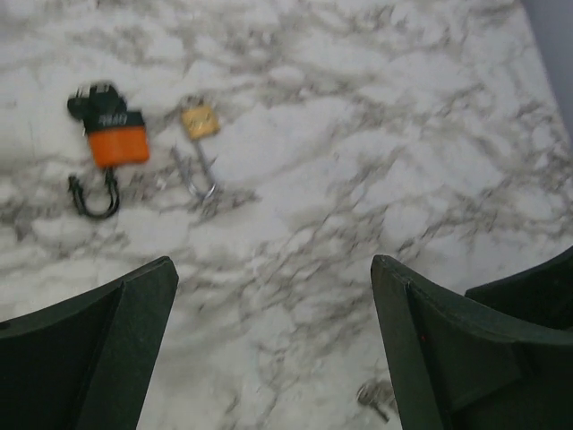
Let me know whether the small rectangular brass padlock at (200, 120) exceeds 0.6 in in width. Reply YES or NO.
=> YES
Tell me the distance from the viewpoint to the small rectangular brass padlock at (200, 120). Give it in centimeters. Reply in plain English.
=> Looking through the camera, the small rectangular brass padlock at (200, 120) is about 32.1 cm away.
